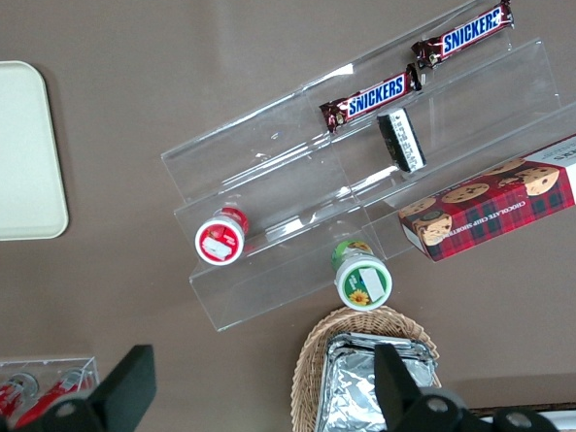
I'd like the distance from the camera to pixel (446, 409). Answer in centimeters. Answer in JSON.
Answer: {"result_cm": 9.7}
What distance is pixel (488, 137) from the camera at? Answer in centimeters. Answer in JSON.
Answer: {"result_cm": 54.8}
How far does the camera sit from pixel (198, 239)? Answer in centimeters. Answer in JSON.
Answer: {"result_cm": 41.0}
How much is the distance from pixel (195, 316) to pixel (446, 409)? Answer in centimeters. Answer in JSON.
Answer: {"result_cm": 57.3}
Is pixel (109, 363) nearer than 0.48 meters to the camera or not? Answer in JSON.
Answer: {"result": false}
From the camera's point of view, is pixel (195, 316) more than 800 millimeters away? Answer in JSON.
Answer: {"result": false}
